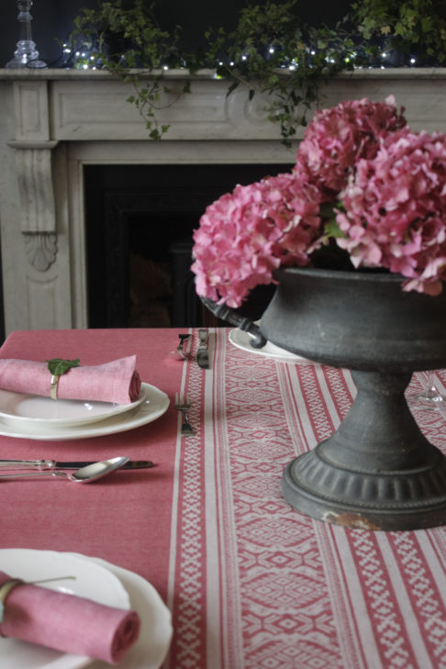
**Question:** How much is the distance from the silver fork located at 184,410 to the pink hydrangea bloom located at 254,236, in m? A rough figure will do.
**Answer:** It comes to 0.5 m.

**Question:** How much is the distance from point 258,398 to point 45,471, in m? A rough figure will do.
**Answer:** It comes to 0.5 m.

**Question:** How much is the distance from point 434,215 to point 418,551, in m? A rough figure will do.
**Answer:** It comes to 0.5 m.

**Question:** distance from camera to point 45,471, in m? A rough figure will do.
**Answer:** Looks like 1.9 m.

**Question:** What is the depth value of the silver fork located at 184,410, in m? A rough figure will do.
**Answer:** The silver fork located at 184,410 sits about 2.1 m away.

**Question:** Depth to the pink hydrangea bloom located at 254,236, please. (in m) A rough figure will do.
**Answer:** 1.7 m, roughly.

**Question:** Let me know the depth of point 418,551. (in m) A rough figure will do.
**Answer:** Point 418,551 sits about 1.7 m away.

